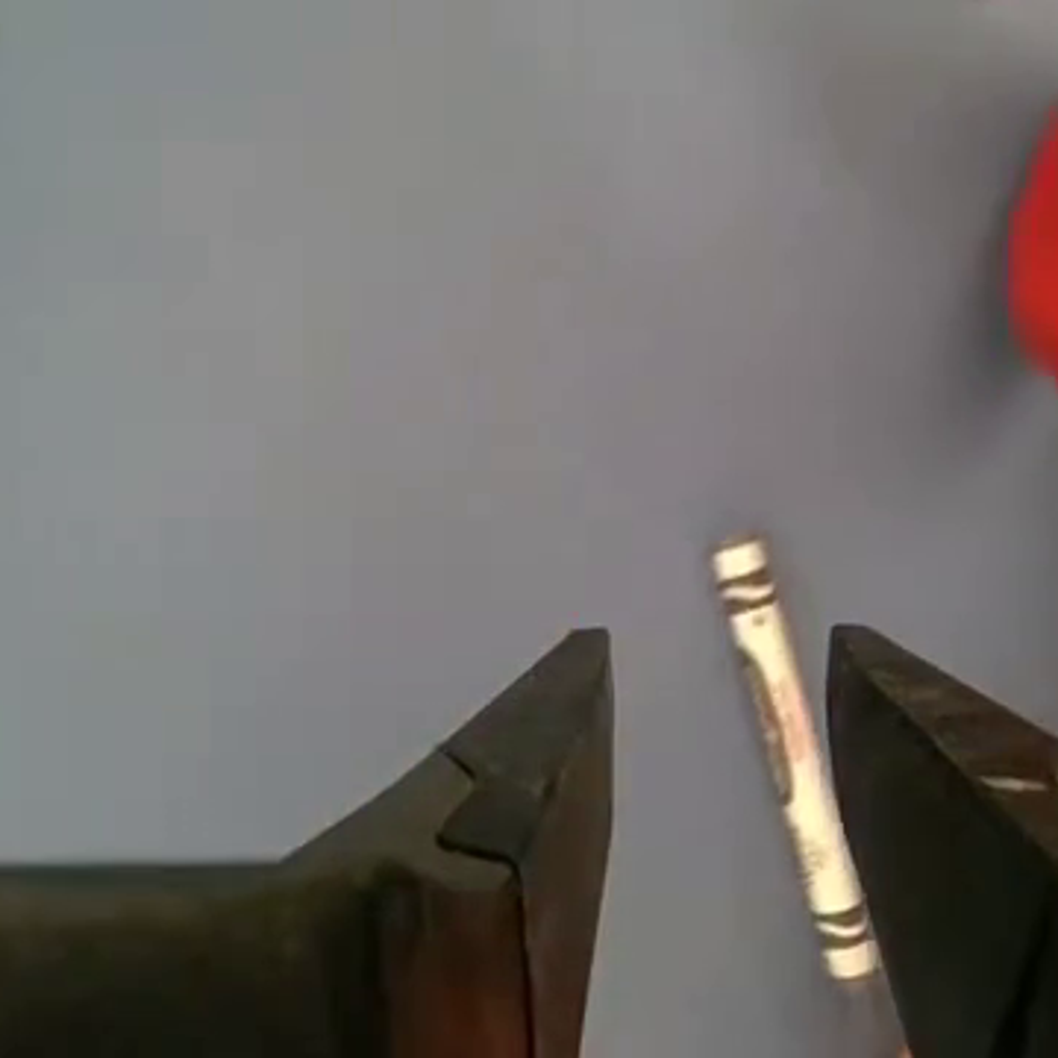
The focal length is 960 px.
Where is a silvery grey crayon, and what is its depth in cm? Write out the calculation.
Location: (786, 756)
Edges: (734, 543), (859, 984)
Span in the image = √((859 − 734)² + (984 − 543)²) = 458 px
Physical span ≈ 8.4 cm
Distance from the camera = focal length × physical span ÷ span in the image = 960 × 8.4 ÷ 458 = 17.6 cm
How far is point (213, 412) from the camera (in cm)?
15.6
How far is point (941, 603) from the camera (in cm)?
18.7
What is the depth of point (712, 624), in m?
0.175
